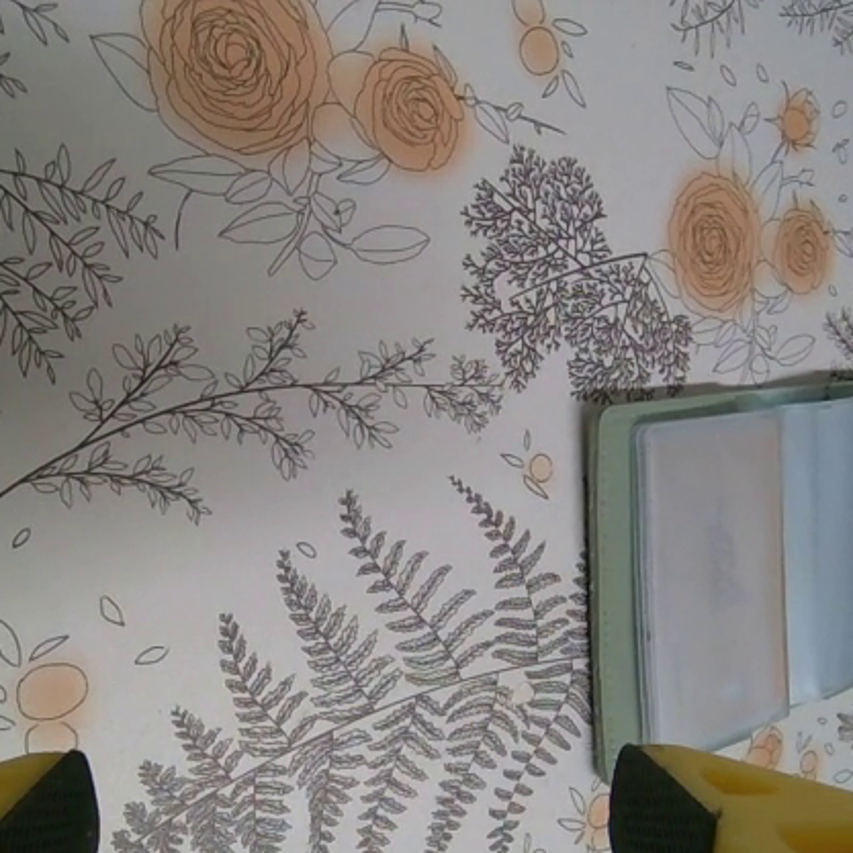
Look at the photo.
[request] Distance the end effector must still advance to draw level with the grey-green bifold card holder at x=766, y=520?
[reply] It's 13.5 centimeters.
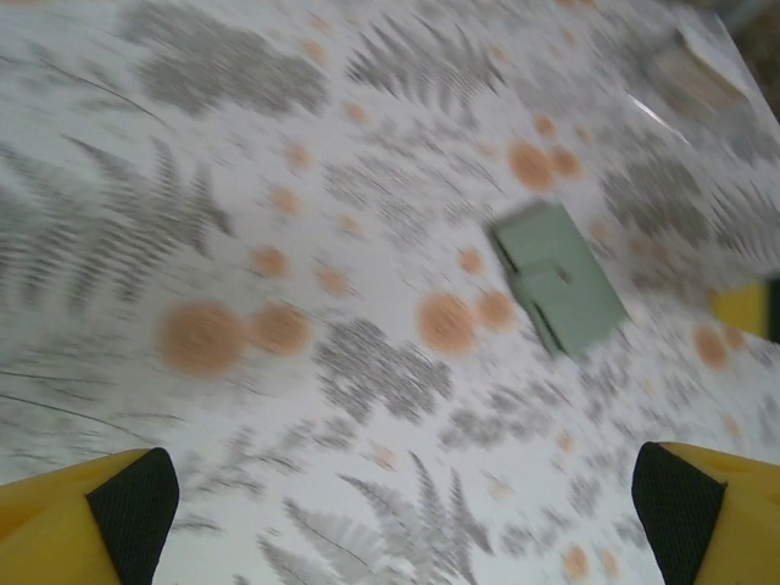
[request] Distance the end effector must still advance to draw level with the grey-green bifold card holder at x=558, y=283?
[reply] It's 25.4 centimeters.
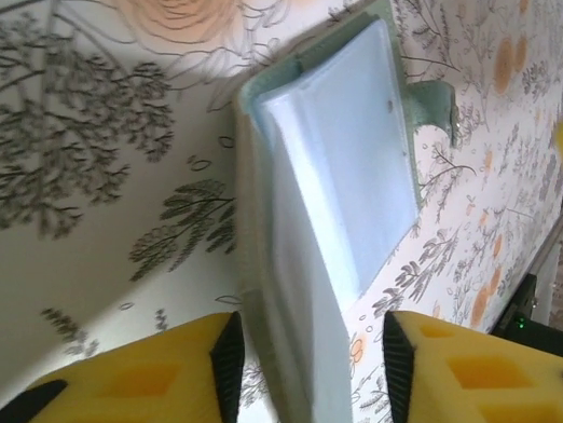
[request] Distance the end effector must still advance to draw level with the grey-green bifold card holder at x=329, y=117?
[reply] It's 6.5 centimeters.
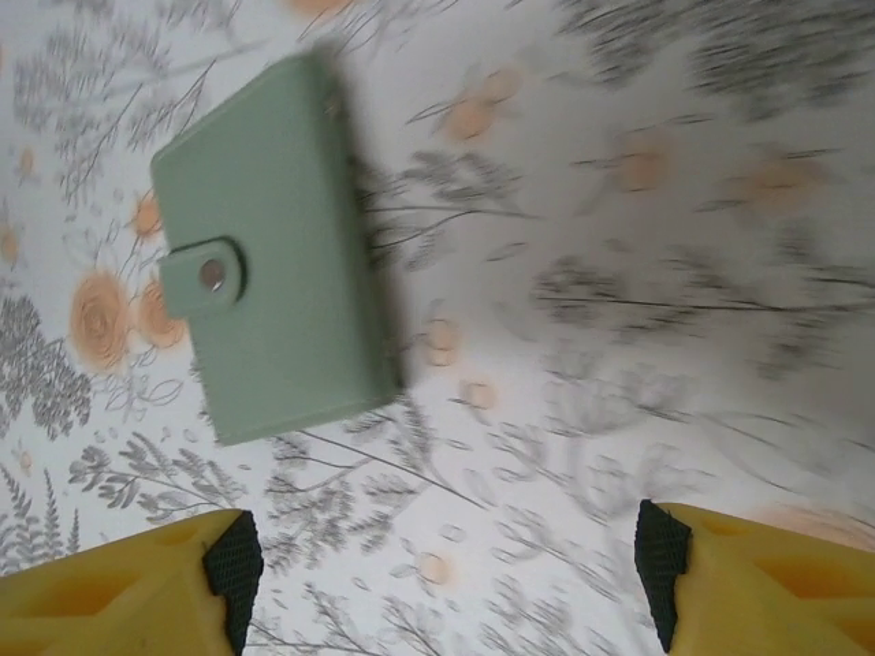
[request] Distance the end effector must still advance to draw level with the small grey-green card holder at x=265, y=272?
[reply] It's 8.6 centimeters.
